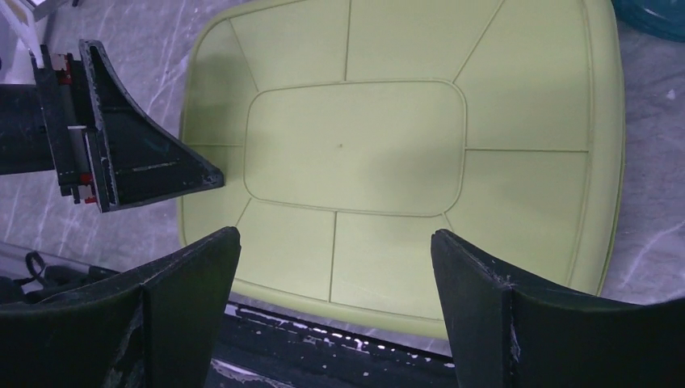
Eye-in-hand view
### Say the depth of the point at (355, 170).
About 23.6 cm.

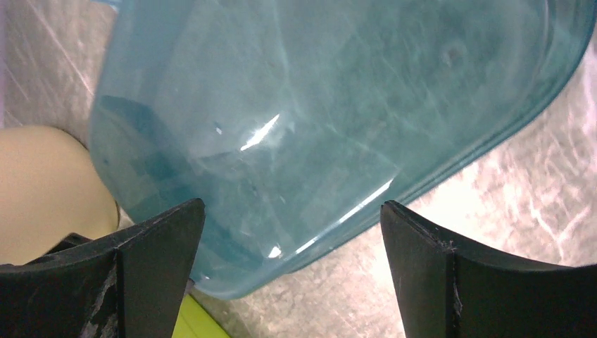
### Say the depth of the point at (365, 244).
About 27.2 cm.

